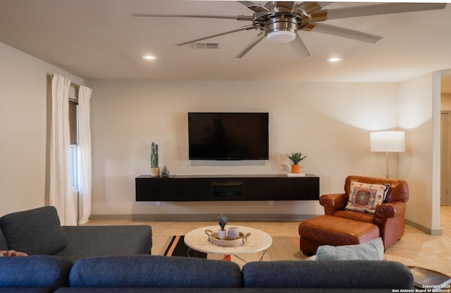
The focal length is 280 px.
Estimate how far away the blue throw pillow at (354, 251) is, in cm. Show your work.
Endpoints: (317, 248), (383, 248)
Physical size ≈ 34.7 cm
Size in pixels = 383 - 317 = 66 px
Depth = focal length * physical size / size in pixels = 280 * 34.7 / 66 = 147.2 cm
